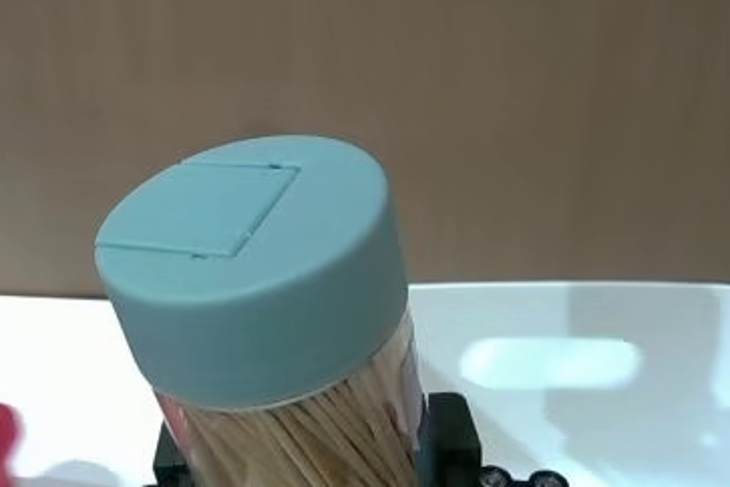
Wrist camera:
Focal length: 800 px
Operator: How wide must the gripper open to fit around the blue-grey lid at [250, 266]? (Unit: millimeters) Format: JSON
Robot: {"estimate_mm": 42}
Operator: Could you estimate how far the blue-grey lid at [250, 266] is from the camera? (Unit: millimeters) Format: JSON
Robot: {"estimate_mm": 108}
